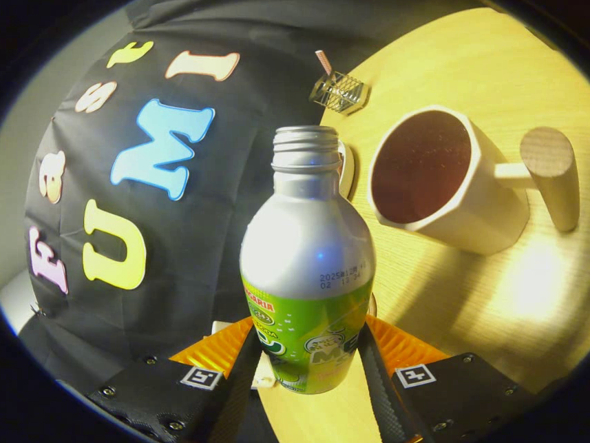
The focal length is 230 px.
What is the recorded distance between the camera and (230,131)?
2.030 feet

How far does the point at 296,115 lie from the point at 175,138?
390mm

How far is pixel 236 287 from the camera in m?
0.665

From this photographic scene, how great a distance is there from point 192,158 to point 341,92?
45.7 centimetres

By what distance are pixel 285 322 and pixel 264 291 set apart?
2.0cm

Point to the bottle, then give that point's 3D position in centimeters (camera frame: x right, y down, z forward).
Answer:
(307, 261), at (0.4, 1.6, 7.9)

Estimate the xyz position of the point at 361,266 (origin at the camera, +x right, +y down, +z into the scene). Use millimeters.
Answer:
(26, 20, 86)

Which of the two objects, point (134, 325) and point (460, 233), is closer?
point (460, 233)

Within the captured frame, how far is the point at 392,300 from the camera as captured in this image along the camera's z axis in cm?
21.3

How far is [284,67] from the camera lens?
627 mm

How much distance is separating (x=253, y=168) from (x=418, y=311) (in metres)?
0.599

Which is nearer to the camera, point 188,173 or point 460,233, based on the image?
point 460,233

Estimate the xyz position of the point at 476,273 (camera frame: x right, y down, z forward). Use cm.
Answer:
(14.5, 4.7, 13.3)

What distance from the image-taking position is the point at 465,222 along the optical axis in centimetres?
7.7

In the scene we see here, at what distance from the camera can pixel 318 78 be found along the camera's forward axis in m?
0.662

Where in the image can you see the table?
[524, 295]

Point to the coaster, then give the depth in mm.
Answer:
(347, 170), 361 mm

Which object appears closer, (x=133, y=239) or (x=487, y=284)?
(x=487, y=284)

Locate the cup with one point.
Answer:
[447,178]

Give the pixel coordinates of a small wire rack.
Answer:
(338,90)

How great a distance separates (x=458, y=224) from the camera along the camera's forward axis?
0.079 meters

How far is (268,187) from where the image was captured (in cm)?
66.3
